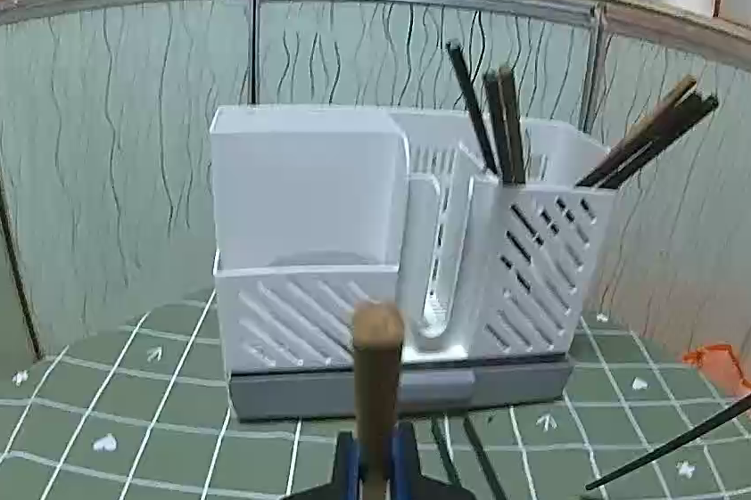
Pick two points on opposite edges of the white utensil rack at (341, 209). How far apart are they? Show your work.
Physical span ≈ 19.2 cm
Edge pixels: (410, 110), (419, 407)
Apparent span = √((419 − 410)² + (407 − 110)²) = 297 px
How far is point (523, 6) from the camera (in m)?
0.606
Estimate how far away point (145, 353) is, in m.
0.399
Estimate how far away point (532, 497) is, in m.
0.308
